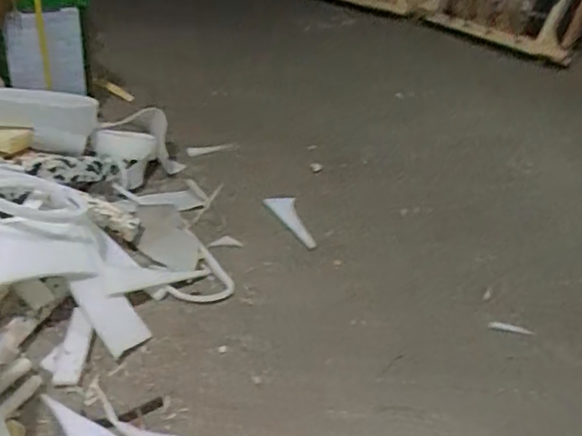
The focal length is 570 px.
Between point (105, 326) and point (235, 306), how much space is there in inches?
8.67

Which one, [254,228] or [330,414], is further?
[254,228]

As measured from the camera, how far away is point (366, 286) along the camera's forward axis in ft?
3.559

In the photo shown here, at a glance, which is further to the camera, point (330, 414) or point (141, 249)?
point (141, 249)

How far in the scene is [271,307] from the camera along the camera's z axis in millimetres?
1017

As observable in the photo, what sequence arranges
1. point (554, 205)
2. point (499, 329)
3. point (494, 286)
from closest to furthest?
point (499, 329) < point (494, 286) < point (554, 205)

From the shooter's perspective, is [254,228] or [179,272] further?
[254,228]

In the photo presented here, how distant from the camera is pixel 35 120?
110.9 centimetres

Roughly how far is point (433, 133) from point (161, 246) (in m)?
1.021

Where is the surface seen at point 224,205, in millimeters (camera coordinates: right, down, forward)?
(-152, -28, 1301)

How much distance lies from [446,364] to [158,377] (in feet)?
1.483

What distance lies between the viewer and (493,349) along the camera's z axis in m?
0.967

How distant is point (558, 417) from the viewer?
33.95 inches

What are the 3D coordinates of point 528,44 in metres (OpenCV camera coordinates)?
(1.112, -0.810, 2.665)

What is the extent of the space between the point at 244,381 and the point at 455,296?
0.449m

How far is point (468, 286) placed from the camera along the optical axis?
110.8 centimetres

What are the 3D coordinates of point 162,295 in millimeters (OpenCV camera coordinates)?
(-225, 136, 996)

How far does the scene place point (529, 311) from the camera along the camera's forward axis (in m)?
1.071

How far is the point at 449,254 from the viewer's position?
1190 mm

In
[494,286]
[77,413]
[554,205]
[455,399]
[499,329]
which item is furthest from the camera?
[554,205]

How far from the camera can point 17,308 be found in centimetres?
88.3

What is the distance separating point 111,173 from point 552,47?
7.174 ft

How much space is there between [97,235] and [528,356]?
2.503 feet
